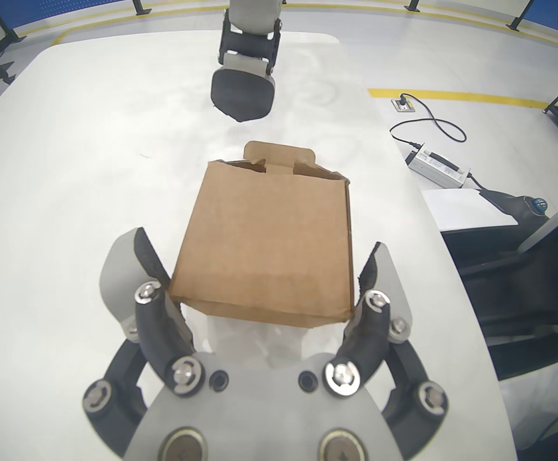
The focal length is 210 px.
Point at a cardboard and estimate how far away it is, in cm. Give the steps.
Pixel: (266, 249)
Opposite edges: (189, 222), (350, 244)
Apparent size = √((350 - 189)² + (244 - 222)²) = 162 px
Physical size ≈ 8.3 cm
Depth = focal length · physical size / apparent size = 210 · 8.3 / 162 = 10.8 cm
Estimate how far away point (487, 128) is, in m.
1.170
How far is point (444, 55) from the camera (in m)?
1.568
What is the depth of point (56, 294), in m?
0.161
